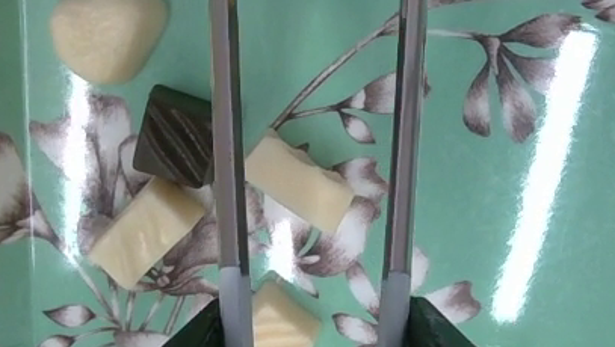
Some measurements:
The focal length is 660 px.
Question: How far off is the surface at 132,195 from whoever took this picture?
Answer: Roughly 22.1 cm.

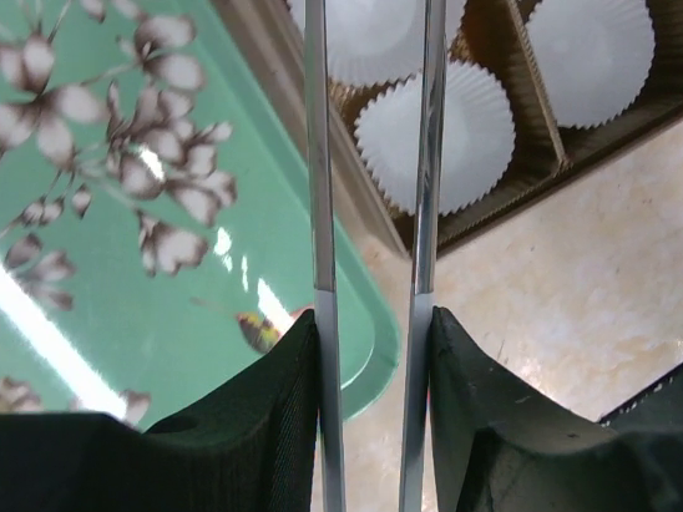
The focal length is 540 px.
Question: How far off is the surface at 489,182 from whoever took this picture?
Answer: Roughly 27.8 cm.

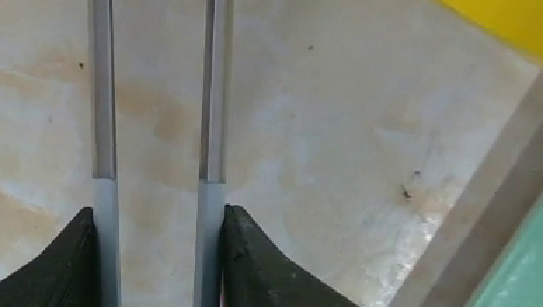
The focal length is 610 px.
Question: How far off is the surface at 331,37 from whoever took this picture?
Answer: Roughly 18.2 cm.

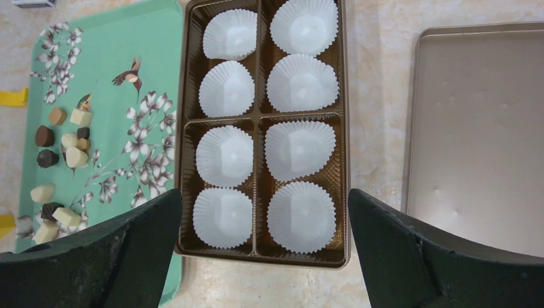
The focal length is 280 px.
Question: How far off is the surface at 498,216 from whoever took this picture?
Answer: Roughly 27.9 cm.

